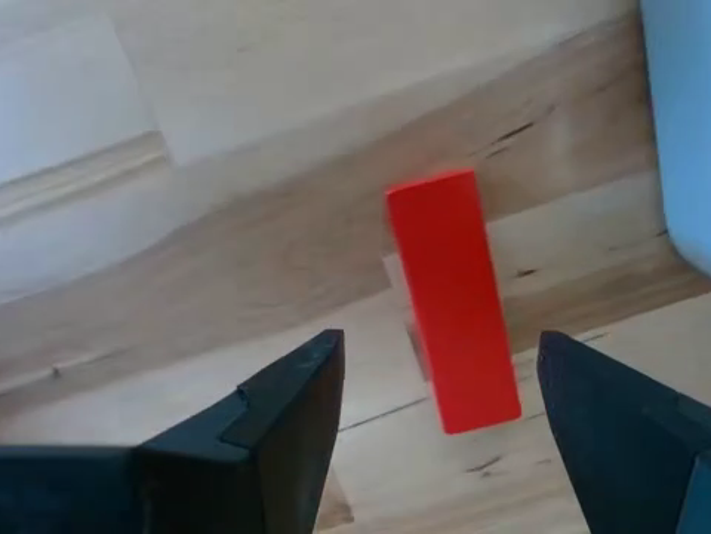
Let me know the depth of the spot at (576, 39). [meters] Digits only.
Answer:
0.128
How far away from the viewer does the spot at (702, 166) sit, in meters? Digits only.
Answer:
0.110
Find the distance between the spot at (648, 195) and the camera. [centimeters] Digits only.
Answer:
13.6
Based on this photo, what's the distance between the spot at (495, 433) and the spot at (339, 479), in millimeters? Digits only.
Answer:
57
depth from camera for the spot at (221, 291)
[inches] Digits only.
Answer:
6.1
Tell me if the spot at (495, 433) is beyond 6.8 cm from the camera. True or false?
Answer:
True.
